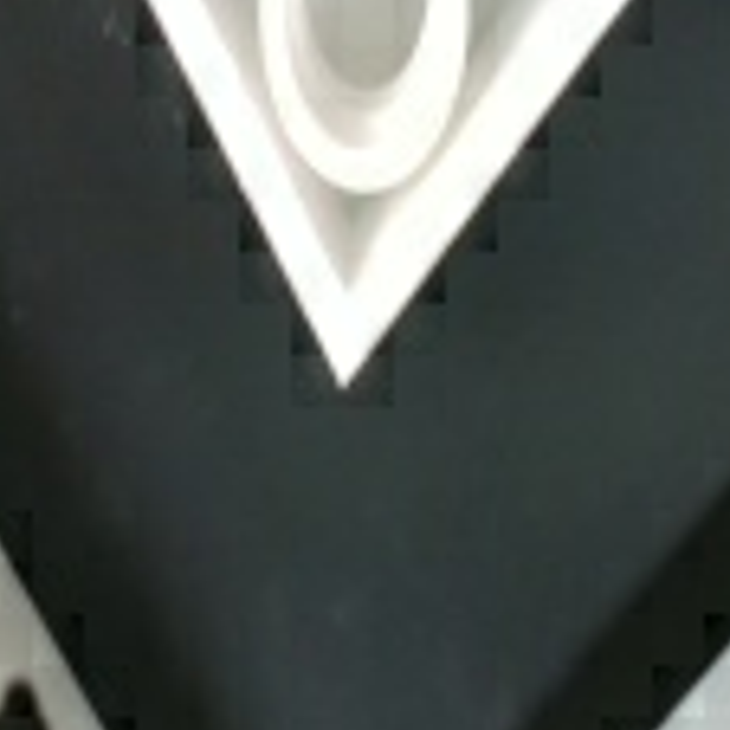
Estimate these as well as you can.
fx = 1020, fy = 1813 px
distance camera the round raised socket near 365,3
17.8 cm.
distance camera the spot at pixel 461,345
19.5 cm.
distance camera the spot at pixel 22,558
20.3 cm.
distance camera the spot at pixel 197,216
19.0 cm.
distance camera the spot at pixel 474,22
18.1 cm.
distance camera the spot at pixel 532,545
20.4 cm.
